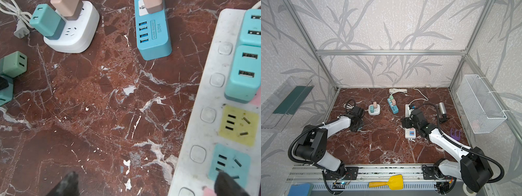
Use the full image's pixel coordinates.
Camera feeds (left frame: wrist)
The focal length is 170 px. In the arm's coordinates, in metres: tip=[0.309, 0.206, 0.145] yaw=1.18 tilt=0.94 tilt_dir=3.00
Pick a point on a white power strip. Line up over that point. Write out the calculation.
White power strip: pixel (200, 134)
Where the gripper would land: (174, 173)
Error right in the image: about 0.033 m
Error up in the image: about 0.036 m
Image right, in the arm's axes = (cos(yaw), sin(yaw)) = (cos(1.18), sin(1.18)) = (0.381, 0.925)
Image up, in the arm's axes = (-sin(yaw), cos(yaw)) = (-0.925, 0.381)
Move = error right * image right + error up * image up = 0.033 * (0.381, 0.925) + 0.036 * (-0.925, 0.381) = (-0.021, 0.044) m
Target = tip + move = (0.309, 0.206) + (-0.021, 0.044) = (0.288, 0.250) m
Distance to move = sqrt((-0.021)^2 + 0.044^2) = 0.049 m
Lined up to begin with (within 0.02 m)? 0.049 >= 0.02, so no
